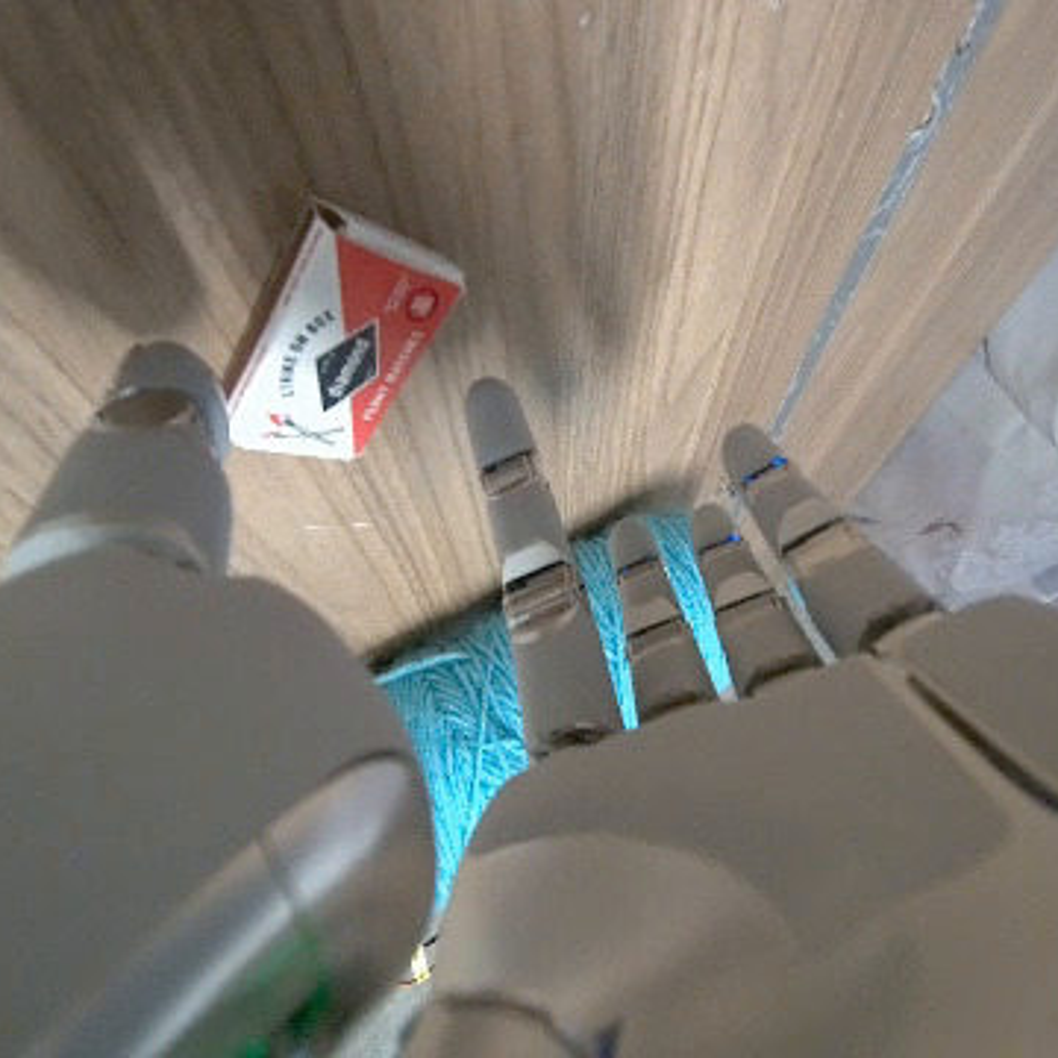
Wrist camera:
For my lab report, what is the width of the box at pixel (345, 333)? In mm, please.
36 millimetres
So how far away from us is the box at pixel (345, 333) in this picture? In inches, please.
5.6 inches
